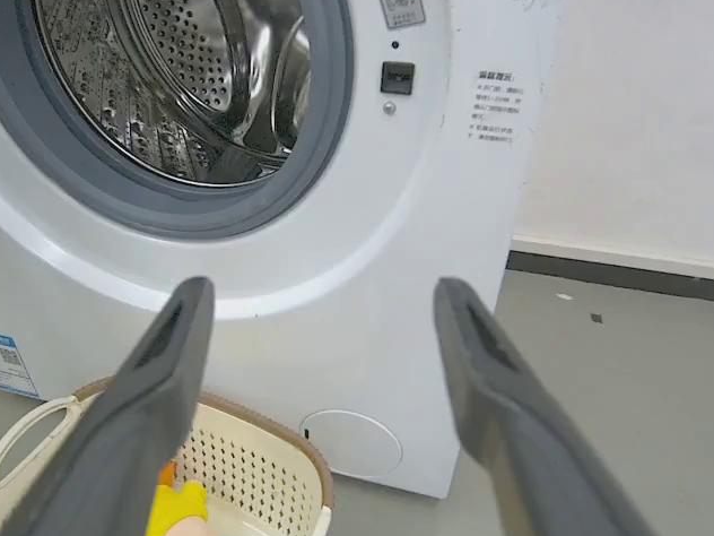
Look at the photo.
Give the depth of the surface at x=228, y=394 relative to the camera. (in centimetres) 59.1
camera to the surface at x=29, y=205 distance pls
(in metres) 0.526
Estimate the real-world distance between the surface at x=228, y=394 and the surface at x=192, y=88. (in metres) 0.471
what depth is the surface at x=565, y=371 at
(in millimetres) 833
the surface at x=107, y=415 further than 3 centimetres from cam yep
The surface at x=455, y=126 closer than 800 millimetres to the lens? yep
